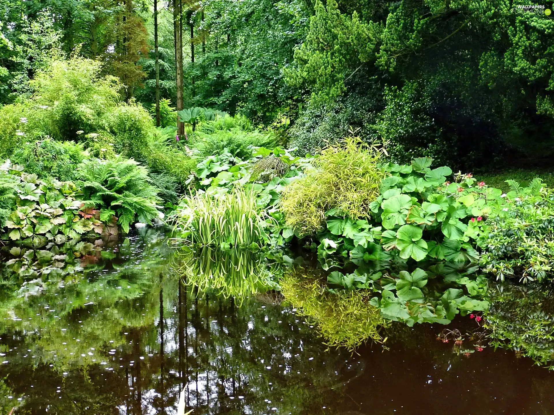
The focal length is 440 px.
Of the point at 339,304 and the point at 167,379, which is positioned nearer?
the point at 167,379

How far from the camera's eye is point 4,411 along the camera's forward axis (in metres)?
2.17

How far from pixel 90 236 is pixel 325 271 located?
4.35 m

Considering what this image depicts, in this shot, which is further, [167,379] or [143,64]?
[143,64]

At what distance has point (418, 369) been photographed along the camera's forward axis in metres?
2.55

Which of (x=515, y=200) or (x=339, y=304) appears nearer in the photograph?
(x=339, y=304)

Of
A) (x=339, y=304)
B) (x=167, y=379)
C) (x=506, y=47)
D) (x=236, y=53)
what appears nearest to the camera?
(x=167, y=379)

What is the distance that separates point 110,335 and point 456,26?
21.1 ft

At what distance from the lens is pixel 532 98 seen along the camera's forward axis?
6457 millimetres

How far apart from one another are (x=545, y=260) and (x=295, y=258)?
9.36 feet

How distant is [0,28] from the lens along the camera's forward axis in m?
14.6

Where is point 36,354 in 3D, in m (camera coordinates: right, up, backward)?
(-1.52, -0.93, -2.80)

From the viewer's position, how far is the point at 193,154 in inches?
432

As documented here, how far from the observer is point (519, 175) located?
7023 millimetres

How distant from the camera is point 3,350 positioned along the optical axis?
2865 mm

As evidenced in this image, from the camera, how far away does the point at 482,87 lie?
6887mm

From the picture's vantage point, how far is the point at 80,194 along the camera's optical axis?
25.1 ft

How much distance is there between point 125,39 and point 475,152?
15.1 meters

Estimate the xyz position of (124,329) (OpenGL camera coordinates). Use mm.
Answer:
(-1102, -887, -3211)

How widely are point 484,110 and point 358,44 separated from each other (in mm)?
2347

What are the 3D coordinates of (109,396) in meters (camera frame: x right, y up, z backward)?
(-0.86, -0.98, -2.29)

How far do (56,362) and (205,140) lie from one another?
8.79 m

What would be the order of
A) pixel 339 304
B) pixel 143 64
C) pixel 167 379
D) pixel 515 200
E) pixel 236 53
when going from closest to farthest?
pixel 167 379 < pixel 339 304 < pixel 515 200 < pixel 236 53 < pixel 143 64
